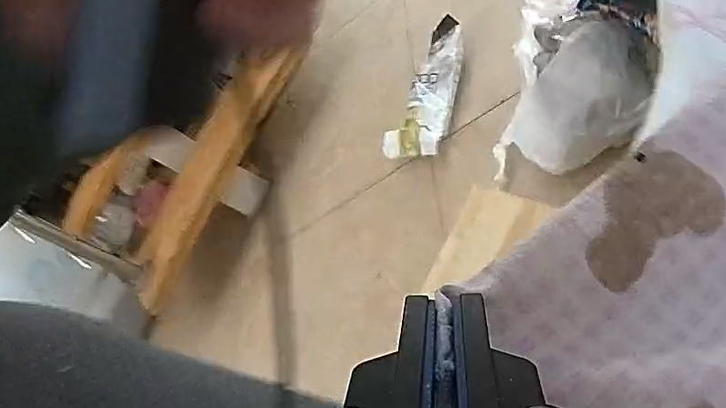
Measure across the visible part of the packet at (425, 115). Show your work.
Real span ≈ 26.6 cm
Endpoints: (403, 161), (462, 39)
Span in pixels = √((462 - 403)² + (161 - 39)²) = 136 px
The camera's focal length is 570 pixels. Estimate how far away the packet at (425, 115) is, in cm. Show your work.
Depth = focal length · real span / span in pixels = 570 · 26.6 / 136 = 111.5 cm
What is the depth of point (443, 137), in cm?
105.8
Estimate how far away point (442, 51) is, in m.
1.104
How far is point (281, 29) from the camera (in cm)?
13.9
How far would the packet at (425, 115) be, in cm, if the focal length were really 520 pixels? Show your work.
Depth = focal length · real span / span in pixels = 520 · 26.6 / 136 = 101.7 cm
